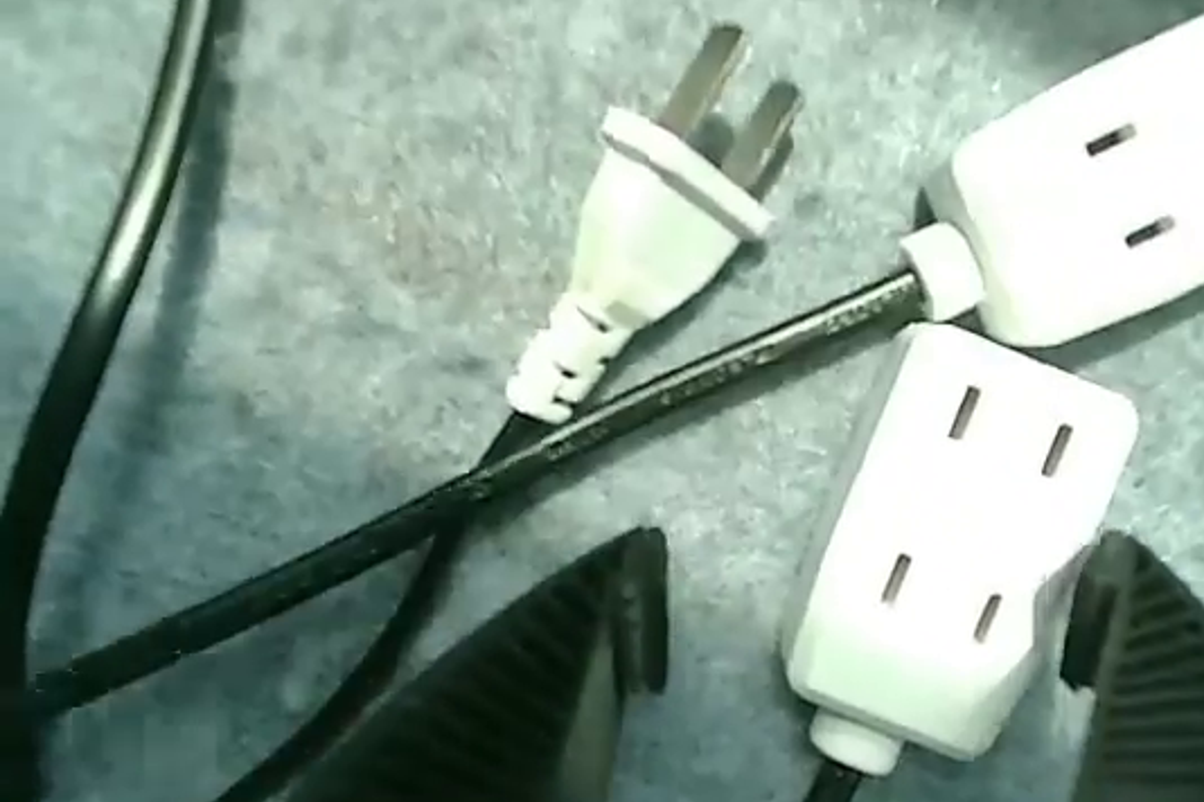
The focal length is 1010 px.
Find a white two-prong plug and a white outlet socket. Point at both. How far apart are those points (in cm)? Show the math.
White two-prong plug: at (668, 221), depth: about 12.5 cm
White outlet socket: at (970, 501), depth: about 12.4 cm
Difference in the image plane: about 5.0 cm
Depth difference = 12.5 - 12.4 = 0.1 cm
Straight-line distance = sqrt(difference in the image plane^2 + depth difference^2) = sqrt(5.0^2 + 0.1^2) = 5.0 cm
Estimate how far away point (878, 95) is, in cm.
13.8
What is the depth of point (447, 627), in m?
0.14
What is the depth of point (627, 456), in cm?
13.7
